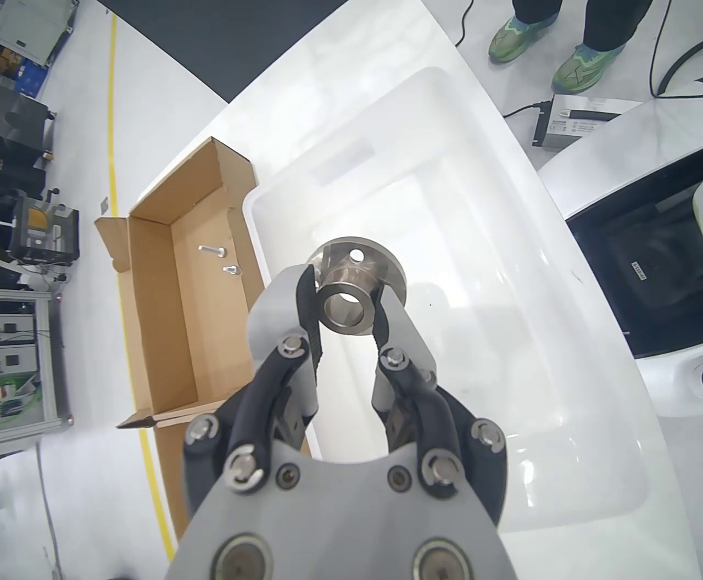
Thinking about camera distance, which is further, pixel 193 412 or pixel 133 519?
pixel 133 519

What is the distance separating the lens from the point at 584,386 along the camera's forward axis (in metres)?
0.199

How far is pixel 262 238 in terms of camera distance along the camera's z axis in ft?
0.807

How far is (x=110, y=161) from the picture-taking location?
205.7 cm

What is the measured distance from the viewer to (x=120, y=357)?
176.4cm

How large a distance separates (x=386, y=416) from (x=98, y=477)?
114.89 inches

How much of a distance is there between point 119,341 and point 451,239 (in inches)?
90.91

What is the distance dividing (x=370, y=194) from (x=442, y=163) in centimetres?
7.9

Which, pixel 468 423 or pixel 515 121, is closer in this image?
pixel 468 423

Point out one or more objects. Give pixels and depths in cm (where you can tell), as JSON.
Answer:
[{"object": "shallow clear tray", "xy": [495, 218]}, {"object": "metal flanged bushing", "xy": [384, 265], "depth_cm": 13.0}]

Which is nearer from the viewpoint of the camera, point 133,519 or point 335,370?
point 335,370

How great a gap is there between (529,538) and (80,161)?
12.413 ft

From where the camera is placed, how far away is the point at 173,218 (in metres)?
0.449

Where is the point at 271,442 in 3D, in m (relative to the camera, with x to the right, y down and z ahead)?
(-0.019, 0.038, 0.067)

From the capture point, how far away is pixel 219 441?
7.1 cm

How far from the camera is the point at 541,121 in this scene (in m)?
0.766

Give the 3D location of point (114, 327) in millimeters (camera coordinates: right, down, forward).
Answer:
(-1649, 240, 1819)

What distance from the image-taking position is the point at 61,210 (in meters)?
2.262
